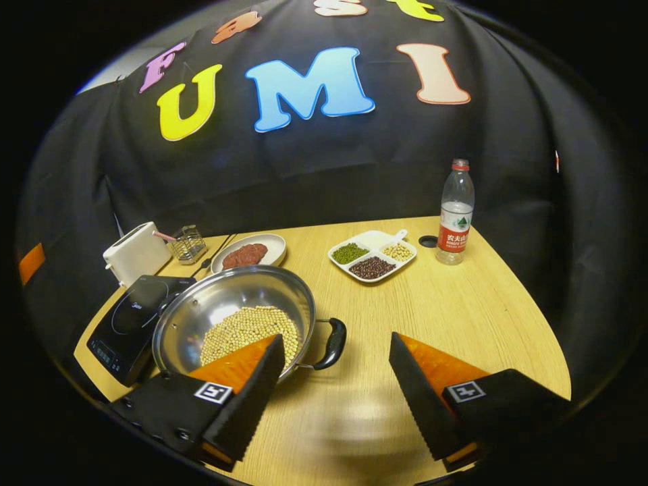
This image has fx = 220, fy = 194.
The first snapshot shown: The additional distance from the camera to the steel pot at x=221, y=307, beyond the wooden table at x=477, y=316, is 9.3 centimeters.
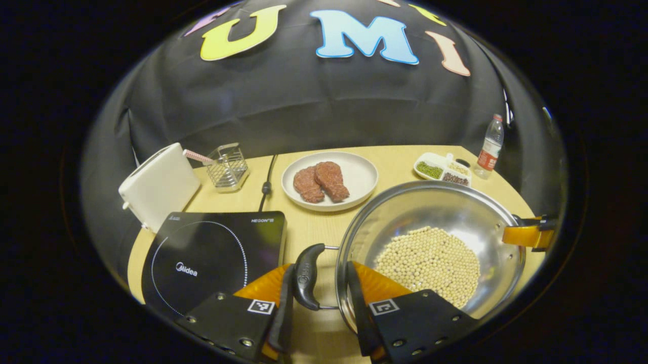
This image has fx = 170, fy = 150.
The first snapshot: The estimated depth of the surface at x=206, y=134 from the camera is 57.6 centimeters.
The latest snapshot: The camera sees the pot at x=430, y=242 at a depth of 19.6 centimeters.
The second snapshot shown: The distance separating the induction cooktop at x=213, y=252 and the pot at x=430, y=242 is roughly 32.7 centimeters.
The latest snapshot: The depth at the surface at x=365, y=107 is 49.9 centimeters.
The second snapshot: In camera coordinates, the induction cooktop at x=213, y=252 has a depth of 17.5 centimeters.
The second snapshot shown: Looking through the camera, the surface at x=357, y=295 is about 8.2 centimeters away.
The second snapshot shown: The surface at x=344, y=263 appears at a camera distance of 13.3 centimeters.
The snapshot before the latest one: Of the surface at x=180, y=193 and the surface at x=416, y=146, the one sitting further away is the surface at x=180, y=193.
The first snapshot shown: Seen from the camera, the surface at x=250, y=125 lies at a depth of 55.5 centimeters.
